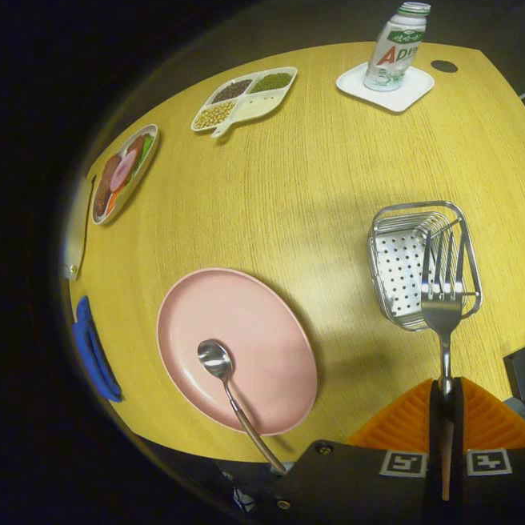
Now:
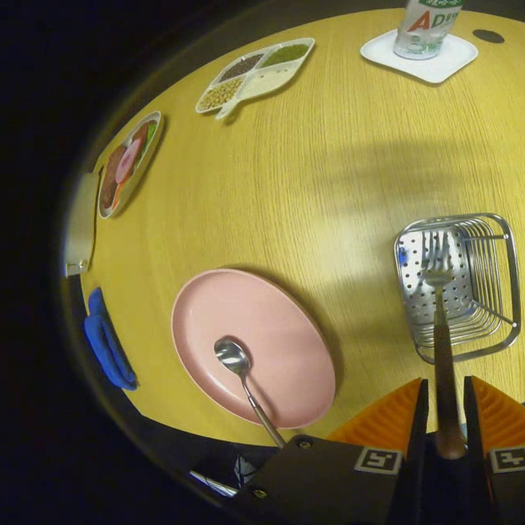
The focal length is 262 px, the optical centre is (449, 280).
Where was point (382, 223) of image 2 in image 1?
[357, 229]
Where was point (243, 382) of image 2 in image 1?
[225, 387]
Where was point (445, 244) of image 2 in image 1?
[412, 245]
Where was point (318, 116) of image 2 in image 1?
[300, 140]
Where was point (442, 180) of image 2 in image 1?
[407, 193]
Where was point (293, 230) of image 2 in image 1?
[278, 237]
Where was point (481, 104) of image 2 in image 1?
[436, 129]
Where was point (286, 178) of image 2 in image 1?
[273, 192]
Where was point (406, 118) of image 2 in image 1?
[374, 142]
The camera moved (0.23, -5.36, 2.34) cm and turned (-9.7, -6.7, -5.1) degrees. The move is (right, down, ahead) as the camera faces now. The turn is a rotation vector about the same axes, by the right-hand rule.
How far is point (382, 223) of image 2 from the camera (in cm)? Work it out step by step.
Match in image 1: (357, 229)
Lens distortion: too large to triangulate
Depth by eye ≈ 24.2 cm
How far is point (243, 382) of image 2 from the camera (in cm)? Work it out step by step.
Match in image 1: (225, 387)
Lens distortion: too large to triangulate
Depth by eye ≈ 19.9 cm
